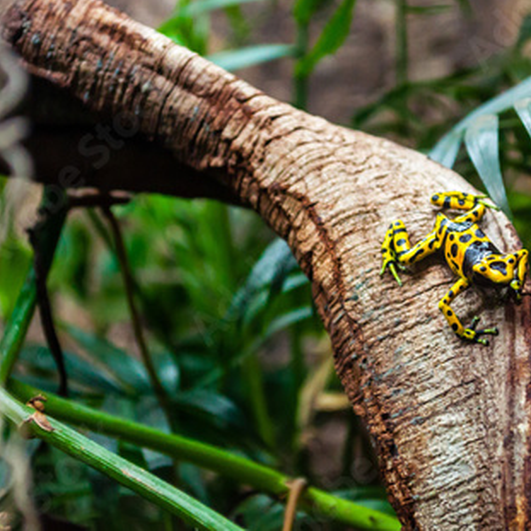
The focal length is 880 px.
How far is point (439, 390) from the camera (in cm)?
19.8
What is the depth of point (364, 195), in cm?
22.6
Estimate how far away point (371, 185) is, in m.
0.228
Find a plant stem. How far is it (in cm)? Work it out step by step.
Position in the image: (135, 313)
Opposite edges: (106, 207), (171, 429)
Size in the image = sqrt((171 - 106)**2 + (429 - 207)**2) = 231 px
Physical size ~ 8.1 cm
Depth = focal length * physical size / size in the image = 880 * 8.1 / 231 = 30.9 cm
